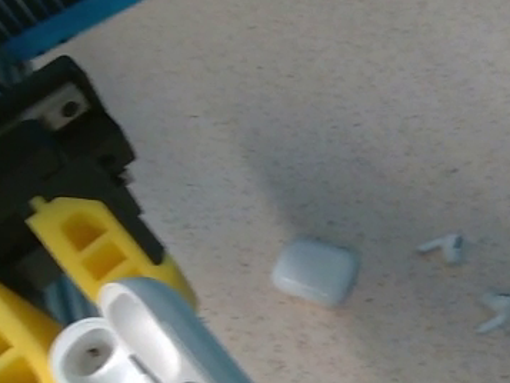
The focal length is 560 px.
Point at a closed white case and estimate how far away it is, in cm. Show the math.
Location: (315, 269)
Edges: (278, 258), (355, 283)
Size in the image = sqrt((355 - 278)^2 + (283 - 258)^2) = 81 px
Real size ≈ 6.0 cm
Depth = focal length * real size / size in the image = 560 * 6.0 / 81 = 41.5 cm
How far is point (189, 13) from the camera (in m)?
0.61
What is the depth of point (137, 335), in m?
0.14
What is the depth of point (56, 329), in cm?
16.6
